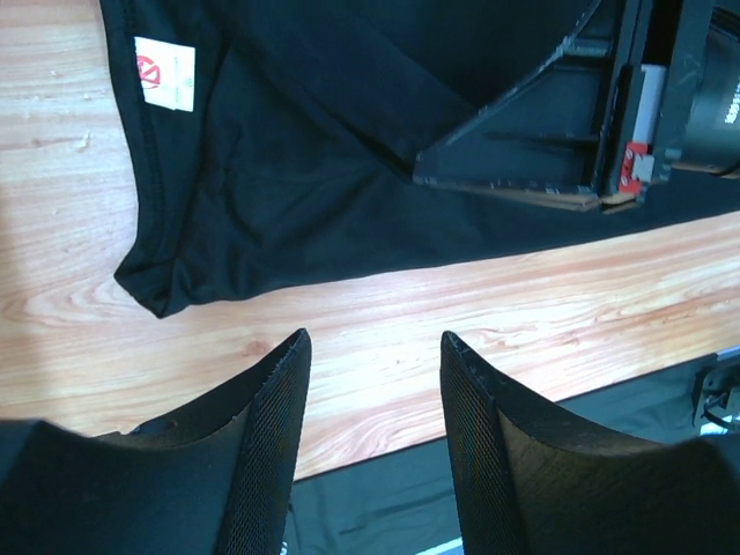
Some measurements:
In an unaltered print of this photo, which half, left or right, should you tell a friend to check for the white label at (x=164, y=57)? Left
Where should a highlight box go to cover the white label at (x=164, y=57), left or right? Left
